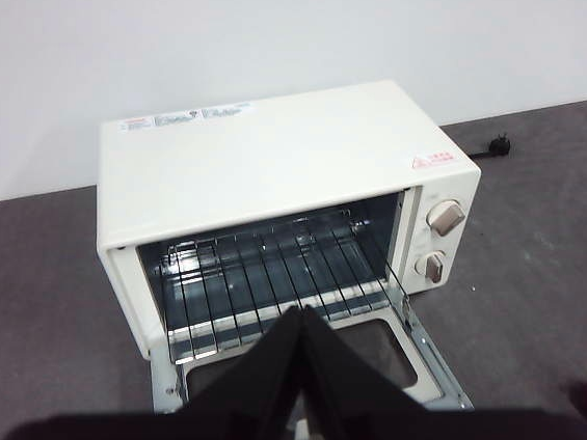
From where this photo was taken, how far away is point (x=417, y=231)?
Close to 0.490 m.
From where this photo was taken, how far away is the open oven at (x=272, y=152)?
Close to 0.480 m.
From where this photo was taken, how far away is point (x=568, y=270)?
Close to 0.626 m.
From where this photo was taken, how far away is point (x=515, y=88)?
Close to 0.900 m.
From where this photo was taken, how far away is point (x=317, y=144)?
Close to 0.489 m.
